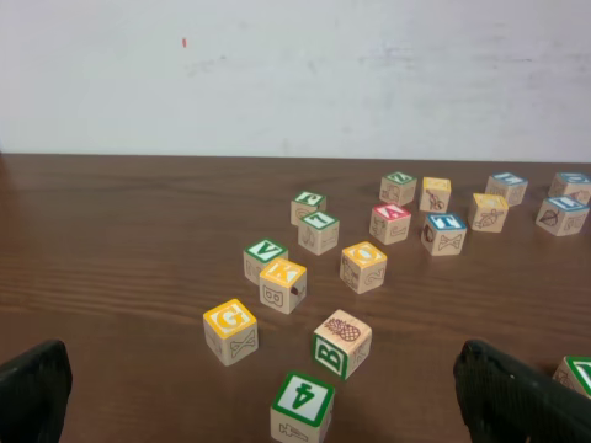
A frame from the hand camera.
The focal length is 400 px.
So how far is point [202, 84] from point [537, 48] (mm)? Around 443 millimeters.
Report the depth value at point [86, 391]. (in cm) Maybe 26.4 centimeters.
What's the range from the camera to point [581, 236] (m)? Its depth is about 0.442 meters.
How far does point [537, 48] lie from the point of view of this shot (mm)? Roughly 533 millimeters.
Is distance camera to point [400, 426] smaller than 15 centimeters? Nope.
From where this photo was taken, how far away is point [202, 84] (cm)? Around 57.1 centimeters.
